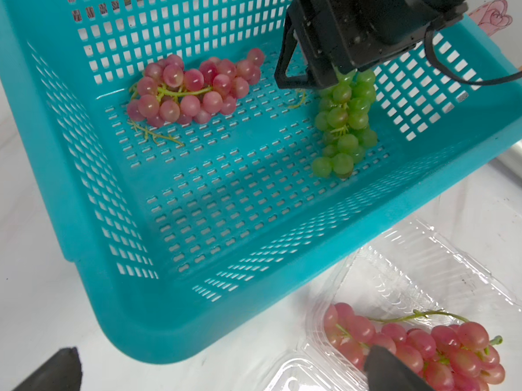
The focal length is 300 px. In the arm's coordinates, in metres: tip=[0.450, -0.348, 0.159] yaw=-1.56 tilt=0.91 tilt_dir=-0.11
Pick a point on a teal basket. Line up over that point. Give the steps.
Teal basket: pixel (153, 334)
Spot straight below the gripper: (196, 352)
Error right in the image ≈ -0.027 m
Error up in the image ≈ 0.009 m
Image right, in the arm's axes = (cos(yaw), sin(yaw)) = (cos(-1.56), sin(-1.56)) = (0.011, -1.000)
Image up, in the arm's axes = (-sin(yaw), cos(yaw)) = (1.000, 0.011)
Move = error right · image right + error up · image up = -0.027 · (0.011, -1.000) + 0.009 · (1.000, 0.011) = (0.009, 0.027) m
Target = tip + move = (0.450, -0.348) + (0.009, 0.027) = (0.459, -0.321) m
Distance to move = √(0.009² + 0.027²) = 0.028 m
Lined up already (within 0.02 m)? 0.028 ≥ 0.02, so no
